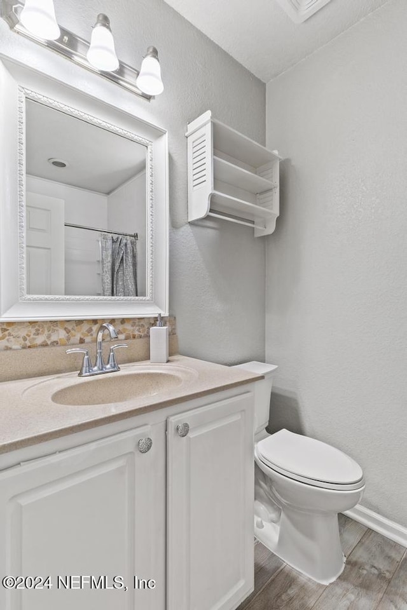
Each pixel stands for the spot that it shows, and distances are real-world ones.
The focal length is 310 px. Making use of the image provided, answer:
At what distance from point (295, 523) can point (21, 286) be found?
150 centimetres

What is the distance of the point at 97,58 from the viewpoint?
1.16 metres

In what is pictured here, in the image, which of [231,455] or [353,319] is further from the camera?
[353,319]

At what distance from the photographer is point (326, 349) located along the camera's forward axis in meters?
1.76

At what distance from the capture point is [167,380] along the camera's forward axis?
1.22m

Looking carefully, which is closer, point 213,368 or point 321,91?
point 213,368

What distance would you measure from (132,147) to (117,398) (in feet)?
3.58

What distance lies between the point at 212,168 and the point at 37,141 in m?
0.76

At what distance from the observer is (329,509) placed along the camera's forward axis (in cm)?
122

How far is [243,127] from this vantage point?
1.92 meters

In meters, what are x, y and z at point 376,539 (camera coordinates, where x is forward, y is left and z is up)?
(1.48, -0.84, -1.14)

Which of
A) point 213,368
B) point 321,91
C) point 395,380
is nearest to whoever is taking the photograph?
point 213,368

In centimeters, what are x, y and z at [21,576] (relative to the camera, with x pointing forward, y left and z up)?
(63, 38, -56)

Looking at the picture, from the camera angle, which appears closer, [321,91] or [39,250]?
[39,250]

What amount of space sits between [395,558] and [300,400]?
0.80 meters

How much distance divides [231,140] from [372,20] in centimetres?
90

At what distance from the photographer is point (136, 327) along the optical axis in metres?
1.40

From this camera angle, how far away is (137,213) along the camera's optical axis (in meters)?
1.40

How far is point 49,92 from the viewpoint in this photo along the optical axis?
113 centimetres

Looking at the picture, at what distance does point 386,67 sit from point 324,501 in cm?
203

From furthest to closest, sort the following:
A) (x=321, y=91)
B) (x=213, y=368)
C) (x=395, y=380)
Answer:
(x=321, y=91)
(x=395, y=380)
(x=213, y=368)

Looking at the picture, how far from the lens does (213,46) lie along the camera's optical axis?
5.66ft

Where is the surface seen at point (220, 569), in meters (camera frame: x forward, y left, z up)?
(1.02, -0.06, -0.88)
